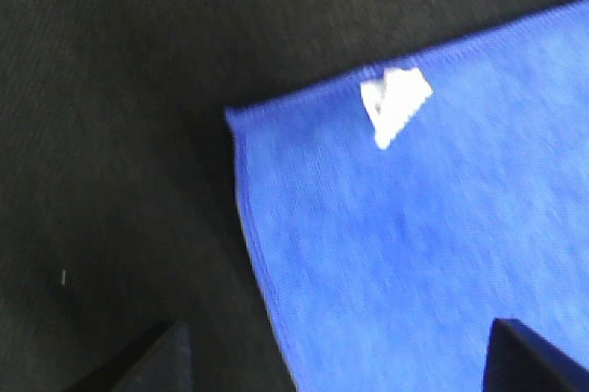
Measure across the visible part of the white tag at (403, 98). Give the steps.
Physical size ≈ 2.7 cm
Edges: (369, 118), (428, 84)
Apparent size = √((428 − 369)² + (118 − 84)²) = 68 px
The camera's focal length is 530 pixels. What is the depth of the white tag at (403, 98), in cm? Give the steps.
Depth = focal length × physical size / apparent size = 530 × 2.7 / 68 = 21.0 cm
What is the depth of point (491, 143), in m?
0.212
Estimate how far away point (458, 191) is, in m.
0.209
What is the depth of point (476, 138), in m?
0.210
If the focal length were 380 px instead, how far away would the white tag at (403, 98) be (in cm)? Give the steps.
Depth = focal length × physical size / apparent size = 380 × 2.7 / 68 = 15.1 cm
